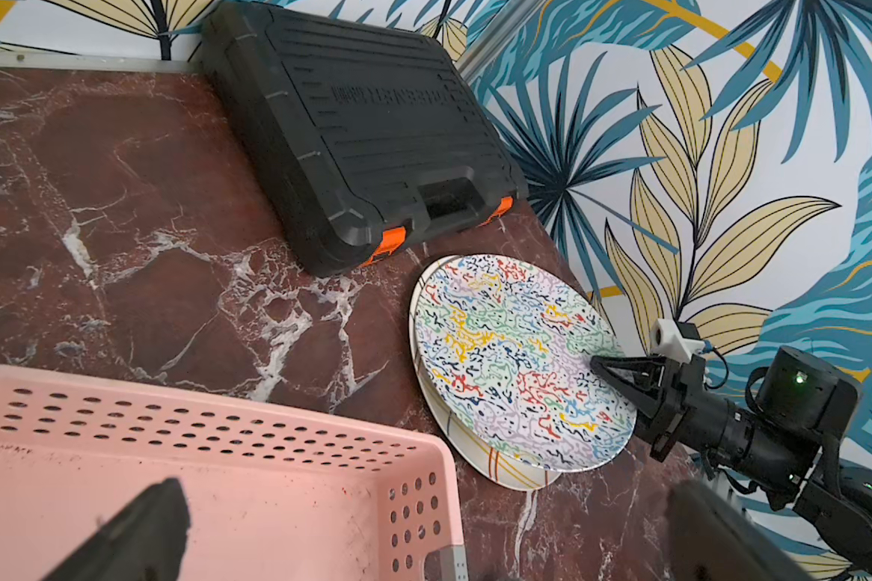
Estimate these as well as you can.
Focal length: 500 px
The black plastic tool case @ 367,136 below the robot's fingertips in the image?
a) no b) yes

a) no

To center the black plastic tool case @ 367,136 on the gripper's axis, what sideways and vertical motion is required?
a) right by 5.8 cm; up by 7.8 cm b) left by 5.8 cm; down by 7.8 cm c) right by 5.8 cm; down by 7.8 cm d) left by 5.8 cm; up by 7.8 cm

b) left by 5.8 cm; down by 7.8 cm

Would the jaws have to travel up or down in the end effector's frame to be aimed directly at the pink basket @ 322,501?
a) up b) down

b) down

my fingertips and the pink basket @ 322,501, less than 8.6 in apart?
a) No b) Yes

a) No

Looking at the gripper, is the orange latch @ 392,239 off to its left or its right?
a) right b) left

b) left

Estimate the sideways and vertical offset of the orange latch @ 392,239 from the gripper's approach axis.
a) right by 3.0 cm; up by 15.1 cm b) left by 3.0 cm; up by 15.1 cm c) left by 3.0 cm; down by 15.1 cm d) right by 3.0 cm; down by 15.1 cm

c) left by 3.0 cm; down by 15.1 cm

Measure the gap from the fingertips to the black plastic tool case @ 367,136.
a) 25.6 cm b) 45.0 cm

b) 45.0 cm

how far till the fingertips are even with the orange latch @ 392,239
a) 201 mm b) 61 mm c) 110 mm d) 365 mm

d) 365 mm

